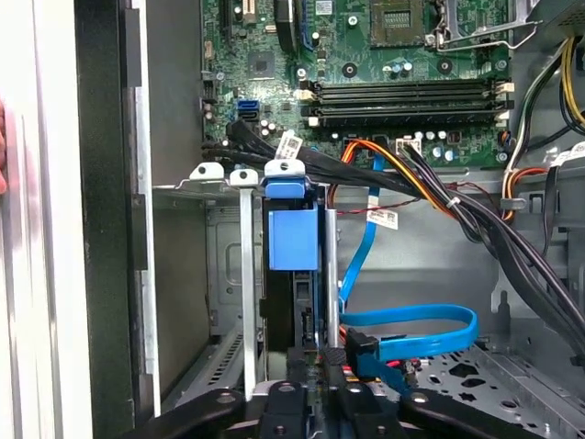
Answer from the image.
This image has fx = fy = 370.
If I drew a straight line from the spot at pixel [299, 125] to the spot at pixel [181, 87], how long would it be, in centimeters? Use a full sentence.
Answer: The vector from the spot at pixel [299, 125] to the spot at pixel [181, 87] has a length of 9.6 cm.
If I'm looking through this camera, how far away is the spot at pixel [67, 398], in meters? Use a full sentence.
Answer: The distance between the lens and the spot at pixel [67, 398] is 0.334 m.
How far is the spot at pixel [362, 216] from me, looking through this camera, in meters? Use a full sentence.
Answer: In this image, the depth of the spot at pixel [362, 216] is roughly 0.314 m.
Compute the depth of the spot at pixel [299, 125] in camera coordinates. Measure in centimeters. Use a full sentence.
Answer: Looking through the camera, the spot at pixel [299, 125] is about 29.7 cm away.
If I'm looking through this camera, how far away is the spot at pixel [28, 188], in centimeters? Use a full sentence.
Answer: Along the camera's viewing axis, the spot at pixel [28, 188] is 33.2 cm out.
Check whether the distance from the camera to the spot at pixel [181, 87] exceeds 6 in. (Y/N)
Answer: Y
